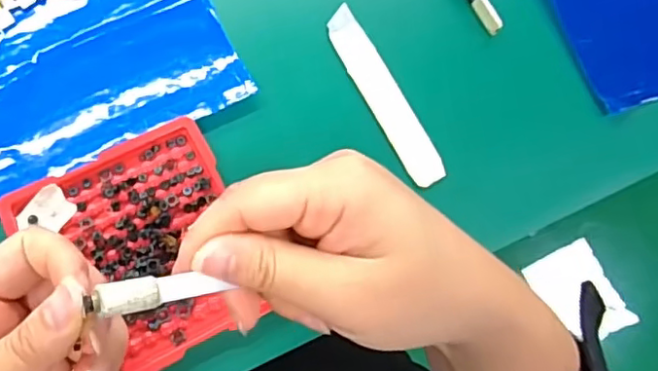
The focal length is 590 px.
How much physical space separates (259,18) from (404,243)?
164 mm

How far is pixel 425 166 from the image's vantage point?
31.3cm

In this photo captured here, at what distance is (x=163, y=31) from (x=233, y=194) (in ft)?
0.451

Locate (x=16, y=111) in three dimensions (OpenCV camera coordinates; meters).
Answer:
(-0.158, -0.037, 0.274)

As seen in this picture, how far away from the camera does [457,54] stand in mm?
337

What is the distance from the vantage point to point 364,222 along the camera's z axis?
0.203 metres

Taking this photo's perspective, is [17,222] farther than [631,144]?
No

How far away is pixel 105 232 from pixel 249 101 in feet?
0.317

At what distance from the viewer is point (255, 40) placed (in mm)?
308

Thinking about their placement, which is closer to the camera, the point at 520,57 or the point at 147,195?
the point at 147,195

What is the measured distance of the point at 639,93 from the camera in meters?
0.346

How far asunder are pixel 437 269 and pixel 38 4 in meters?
0.237

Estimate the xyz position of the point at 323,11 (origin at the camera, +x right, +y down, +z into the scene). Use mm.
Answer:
(-4, -95, 322)

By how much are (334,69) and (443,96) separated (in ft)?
0.197

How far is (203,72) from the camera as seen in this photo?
11.75 inches

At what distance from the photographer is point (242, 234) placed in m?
0.206

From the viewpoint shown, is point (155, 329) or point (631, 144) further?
point (631, 144)

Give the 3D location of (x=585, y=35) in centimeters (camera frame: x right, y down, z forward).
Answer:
(13.7, -8.4, 35.4)

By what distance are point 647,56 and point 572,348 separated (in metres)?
0.185

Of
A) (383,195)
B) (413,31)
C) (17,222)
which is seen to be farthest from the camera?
(413,31)

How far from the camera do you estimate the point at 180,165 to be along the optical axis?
0.283 metres

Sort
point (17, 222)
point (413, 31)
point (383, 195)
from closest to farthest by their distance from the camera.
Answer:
point (383, 195)
point (17, 222)
point (413, 31)

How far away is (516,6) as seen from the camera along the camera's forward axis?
1.138ft
